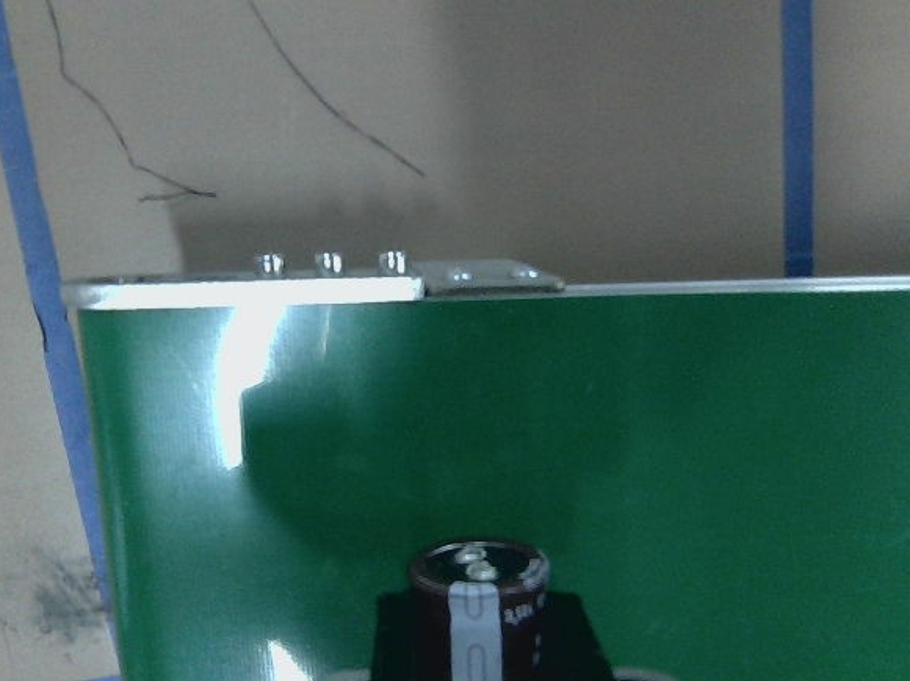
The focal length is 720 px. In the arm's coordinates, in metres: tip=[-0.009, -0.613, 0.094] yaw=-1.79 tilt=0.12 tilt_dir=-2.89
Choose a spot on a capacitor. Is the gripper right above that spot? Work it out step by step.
Capacitor: at (476, 587)
Spot straight below the gripper: (476, 638)
Offset right in the picture ≈ -0.002 m
Offset up in the picture ≈ 0.021 m
Picture right, in the arm's axes = (cos(yaw), sin(yaw)) = (cos(-1.79), sin(-1.79)) = (-0.217, -0.976)
Picture up, in the arm's axes = (-sin(yaw), cos(yaw)) = (0.976, -0.217)
Move = offset right · picture right + offset up · picture up = -0.002 · (-0.217, -0.976) + 0.021 · (0.976, -0.217) = (0.021, -0.003) m
New position = tip + move = (-0.009, -0.613) + (0.021, -0.003) = (0.012, -0.616) m
Distance to move = √(0.021² + (-0.003)²) = 0.021 m
Lined up (within 0.02 m)? 0.021 ≥ 0.02, so no
